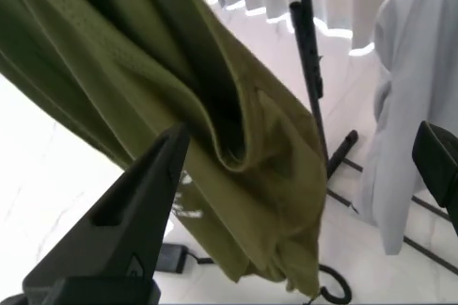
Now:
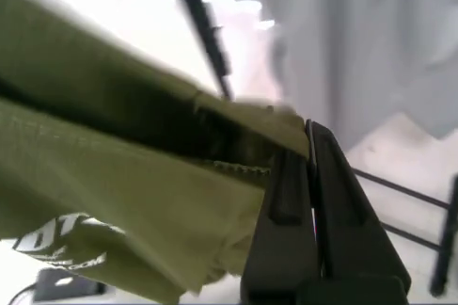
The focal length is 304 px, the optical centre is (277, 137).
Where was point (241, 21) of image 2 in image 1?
[335, 48]
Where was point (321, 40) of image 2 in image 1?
[426, 87]
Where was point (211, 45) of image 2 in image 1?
[313, 72]
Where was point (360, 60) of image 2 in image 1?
out of view
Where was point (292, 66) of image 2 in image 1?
[395, 104]
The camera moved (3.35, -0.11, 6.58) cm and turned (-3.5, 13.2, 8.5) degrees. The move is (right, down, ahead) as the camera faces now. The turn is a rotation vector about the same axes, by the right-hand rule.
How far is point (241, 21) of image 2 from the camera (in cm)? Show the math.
Same point in image 1: (335, 48)
Lens distortion: small
With the camera's turn undone = (335, 48) rotated by (3.5, -13.2, -8.5) degrees = (250, 26)
Parallax in x = 250 − 241 = 9 px, too small to triangulate
Depth ≈ 145.7 cm
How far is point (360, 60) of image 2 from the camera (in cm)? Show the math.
Same point in image 1: out of view, so can't triangulate
Depth ≈ 37.1 cm
